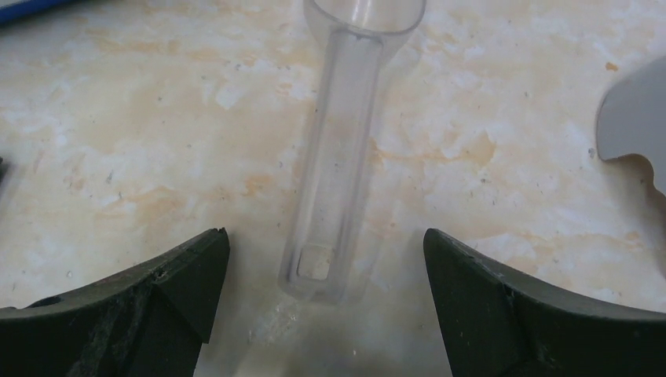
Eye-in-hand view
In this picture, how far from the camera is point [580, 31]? Roughly 0.205 meters.
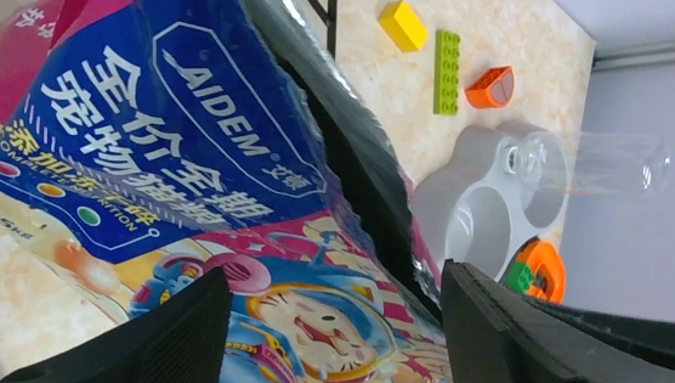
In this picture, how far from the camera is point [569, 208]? Roughly 0.922 meters.
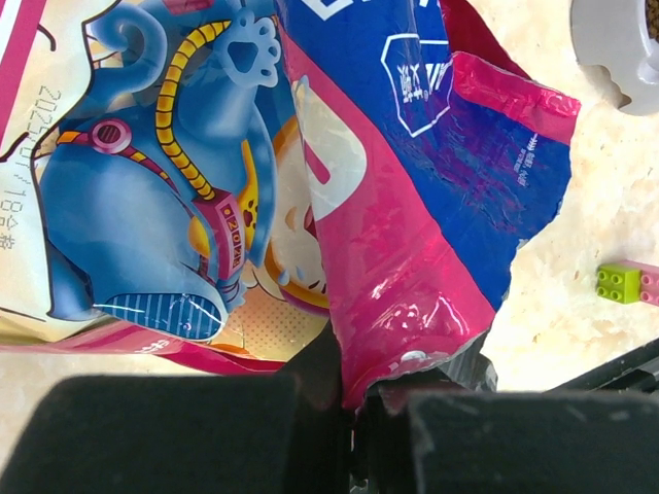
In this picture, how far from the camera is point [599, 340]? Roughly 0.437 meters.
